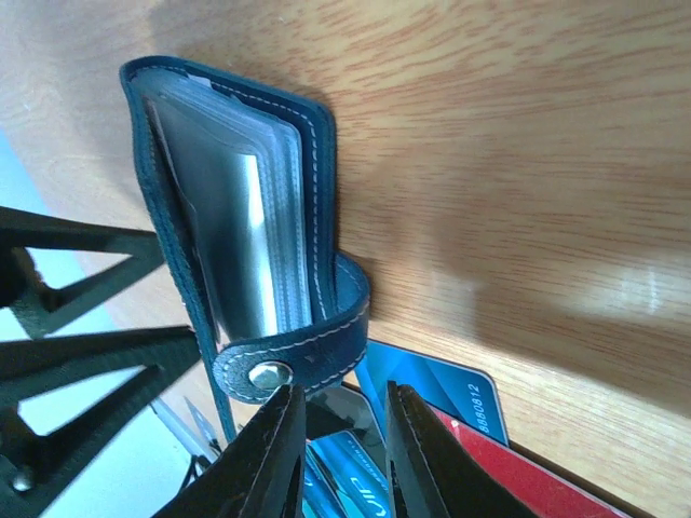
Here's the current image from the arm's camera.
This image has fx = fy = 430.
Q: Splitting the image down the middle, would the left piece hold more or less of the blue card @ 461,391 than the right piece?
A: less
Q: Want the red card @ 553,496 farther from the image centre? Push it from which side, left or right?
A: left
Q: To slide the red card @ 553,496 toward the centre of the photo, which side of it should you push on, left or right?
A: right
